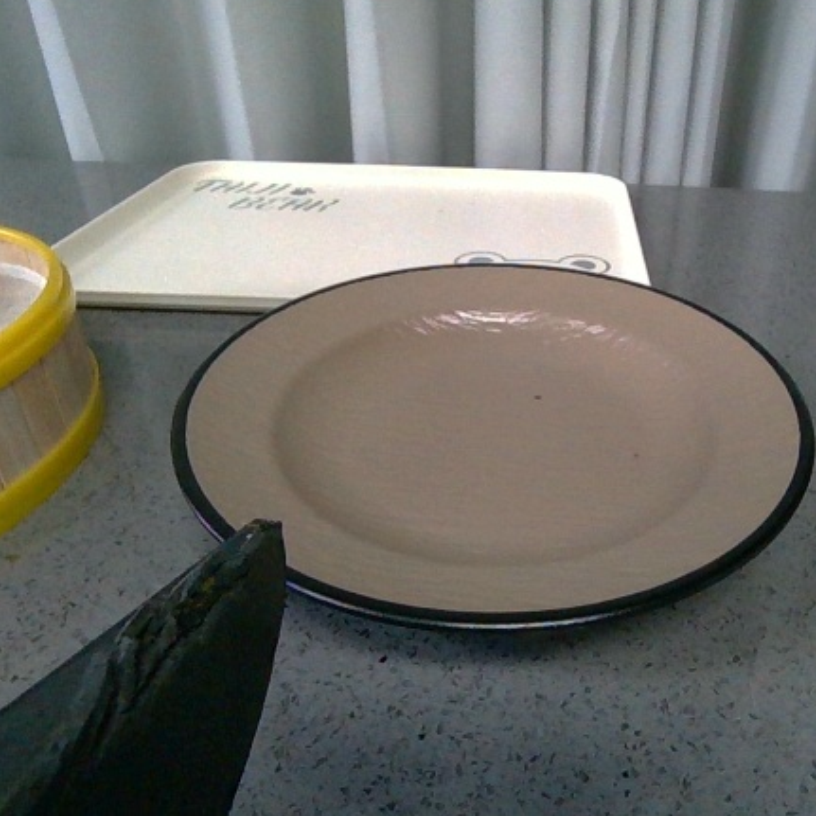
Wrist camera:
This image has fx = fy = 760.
Looking at this frame, should the TCP go left to align with the plate at pixel (x=481, y=445)? yes
How far is the plate at pixel (x=481, y=445) in front of your fingers, counting only the gripper's forward direction (cm)? Just the number. 17.0
